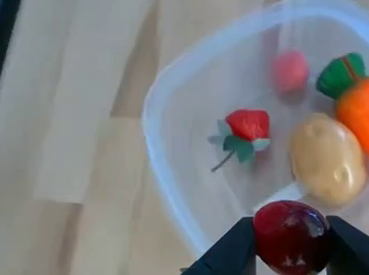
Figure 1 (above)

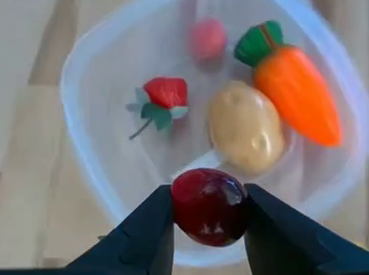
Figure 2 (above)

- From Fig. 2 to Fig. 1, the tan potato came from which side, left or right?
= left
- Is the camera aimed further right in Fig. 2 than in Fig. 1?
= yes
